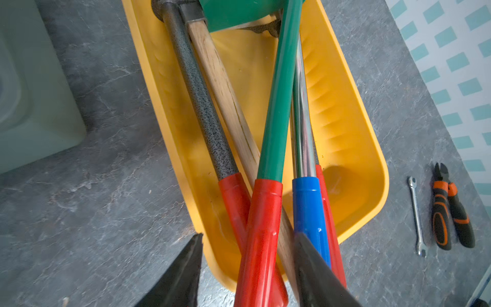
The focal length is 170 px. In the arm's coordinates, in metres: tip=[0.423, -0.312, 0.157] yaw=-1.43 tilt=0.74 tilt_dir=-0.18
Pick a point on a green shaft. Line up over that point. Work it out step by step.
Green shaft: at (271, 160)
Going straight down, the gripper lands at: (228, 226)
Gap right in the image ≈ 0.031 m
Gap up in the image ≈ 0.052 m
Image right, in the arm's axes = (cos(yaw), sin(yaw)) = (cos(-1.43), sin(-1.43)) = (0.140, -0.990)
Image up, in the arm's axes = (-sin(yaw), cos(yaw)) = (0.990, 0.140)
Move = gap right * image right + gap up * image up = 0.031 * (0.140, -0.990) + 0.052 * (0.990, 0.140) = (0.056, -0.023) m
New position = tip + move = (0.423, -0.312) + (0.056, -0.023) = (0.479, -0.335) m
Distance to move = sqrt(0.056^2 + (-0.023)^2) = 0.061 m
Lined up to begin with (within 0.02 m)? 0.061 >= 0.02, so no
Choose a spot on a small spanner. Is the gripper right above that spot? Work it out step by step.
Small spanner: at (422, 247)
Going straight down, the gripper lands at: (228, 226)
Gap right in the image ≈ 0.379 m
Gap up in the image ≈ -0.069 m
Image right, in the arm's axes = (cos(yaw), sin(yaw)) = (cos(-1.43), sin(-1.43)) = (0.140, -0.990)
Image up, in the arm's axes = (-sin(yaw), cos(yaw)) = (0.990, 0.140)
Move = gap right * image right + gap up * image up = 0.379 * (0.140, -0.990) + (-0.069) * (0.990, 0.140) = (-0.015, -0.385) m
New position = tip + move = (0.423, -0.312) + (-0.015, -0.385) = (0.408, -0.697) m
Distance to move = sqrt((-0.015)^2 + (-0.385)^2) = 0.385 m
Lined up (within 0.02 m)? 0.385 >= 0.02, so no
